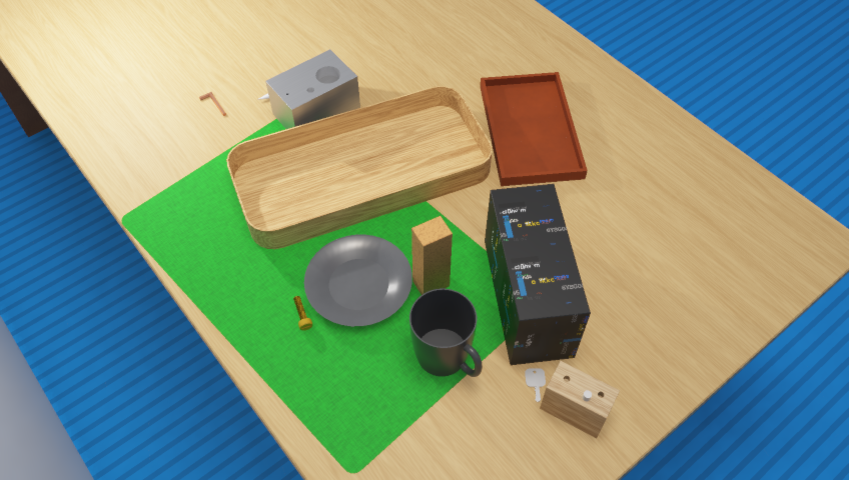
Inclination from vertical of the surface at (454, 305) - 3°
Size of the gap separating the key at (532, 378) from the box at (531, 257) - 0.9 cm
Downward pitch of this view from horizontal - 55°
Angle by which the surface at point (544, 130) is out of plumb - 90°
